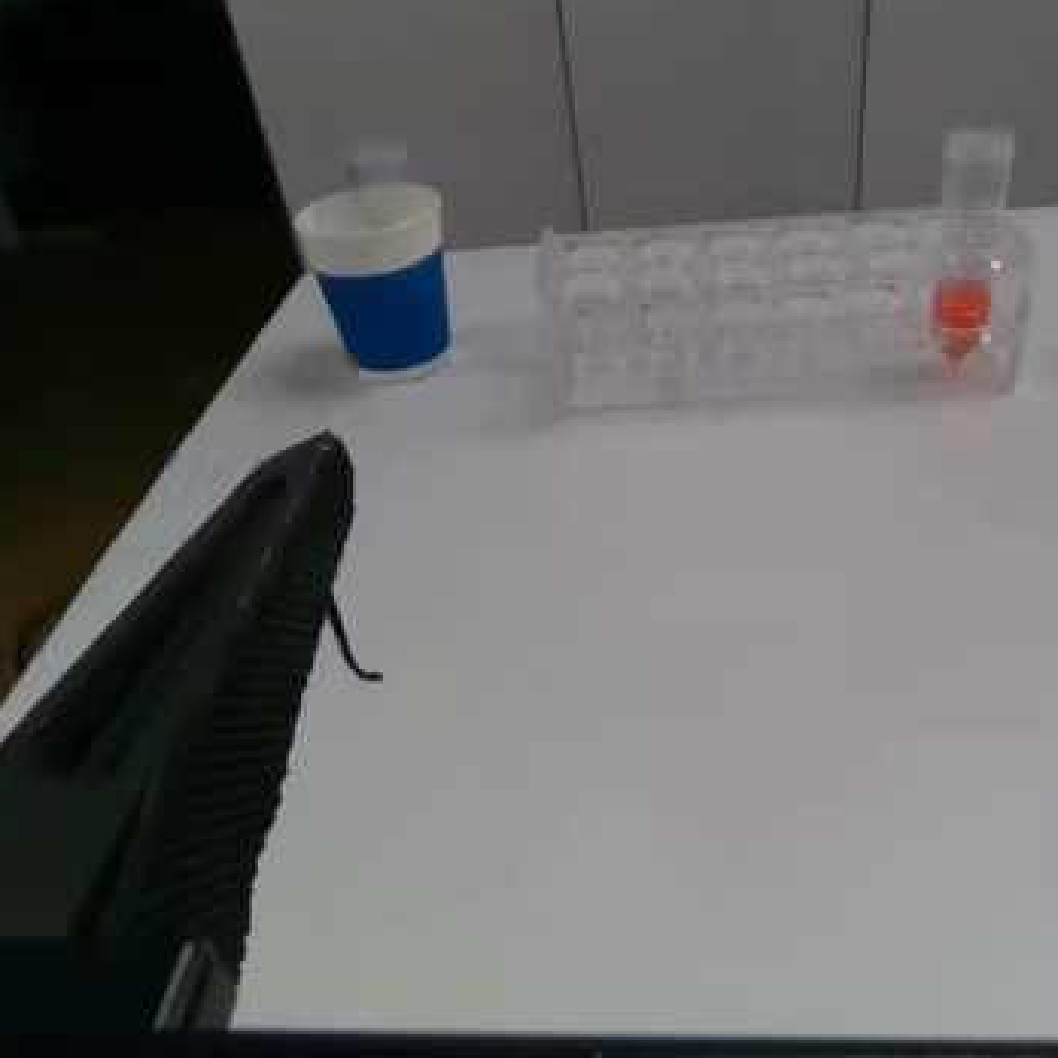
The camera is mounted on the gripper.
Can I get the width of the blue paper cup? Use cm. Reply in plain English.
From the image, the width of the blue paper cup is estimated at 6.2 centimetres.
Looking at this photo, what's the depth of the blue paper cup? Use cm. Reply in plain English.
From the lens, the blue paper cup is about 54.9 centimetres away.
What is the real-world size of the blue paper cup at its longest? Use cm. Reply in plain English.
End to end, the blue paper cup spans about 10.5 centimetres.
